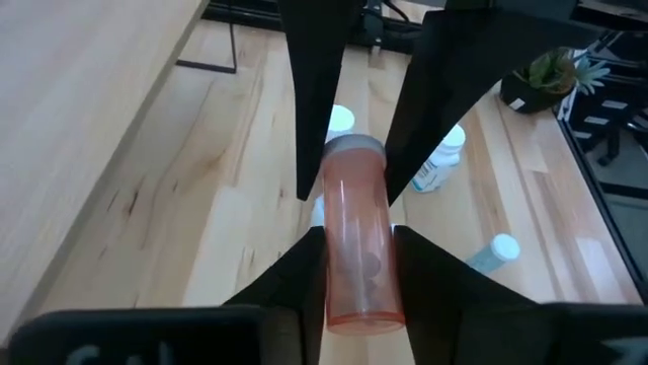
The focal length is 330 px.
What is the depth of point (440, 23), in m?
0.109
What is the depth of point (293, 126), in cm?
44.4
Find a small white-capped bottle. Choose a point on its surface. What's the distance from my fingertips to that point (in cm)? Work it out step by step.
Where the fingertips would meet: at (357, 243), depth ≈ 11.0 cm
Small white-capped bottle: at (443, 158), depth ≈ 36.2 cm
Forward = object depth − fingertip depth = 36.2 − 11.0 = 25.2 cm
Right of the fingertips ≈ 11.9 cm
Down from the fingertips ≈ -4.9 cm
Total distance = √(forward² + right² + down²) = √(25.2² + 11.9² + (-4.9)²) = 28.3 cm
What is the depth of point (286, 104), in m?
0.465
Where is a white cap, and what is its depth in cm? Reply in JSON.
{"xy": [504, 247], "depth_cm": 31.2}
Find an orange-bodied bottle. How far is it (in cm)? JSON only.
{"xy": [362, 295], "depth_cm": 9.0}
